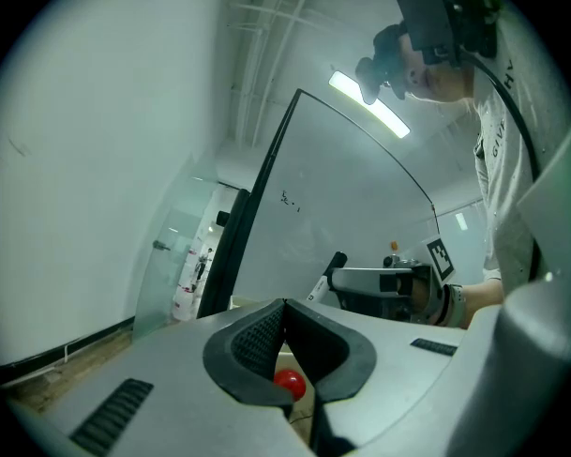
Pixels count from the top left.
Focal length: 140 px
Along the camera's viewing axis, pixel (x=250, y=248) is 22.6 cm out.
Seen from the camera, pixel (x=361, y=287) lies at a depth of 14.3 cm.
Looking at pixel (x=278, y=225) and pixel (x=217, y=236), what sits nearer the lens is pixel (x=278, y=225).
Pixel (x=392, y=144) appears at a camera distance of 198.5 cm.
